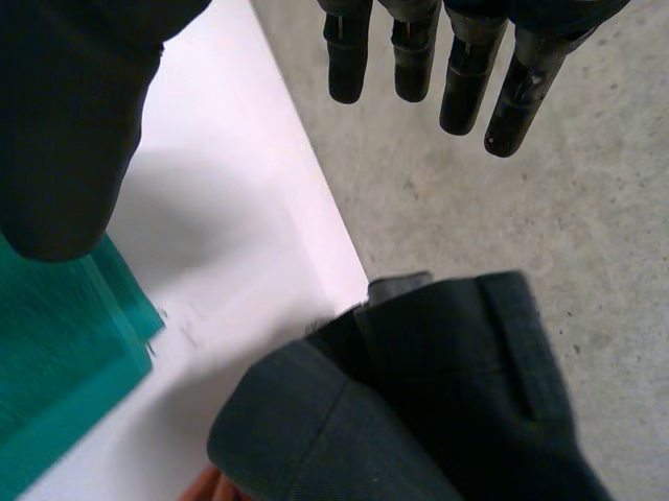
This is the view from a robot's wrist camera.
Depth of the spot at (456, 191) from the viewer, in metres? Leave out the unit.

0.553

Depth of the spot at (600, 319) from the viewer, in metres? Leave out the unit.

0.550

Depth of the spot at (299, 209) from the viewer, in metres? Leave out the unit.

0.457

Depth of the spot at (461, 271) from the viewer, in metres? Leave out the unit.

0.580

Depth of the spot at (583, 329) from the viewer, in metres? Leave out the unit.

0.560

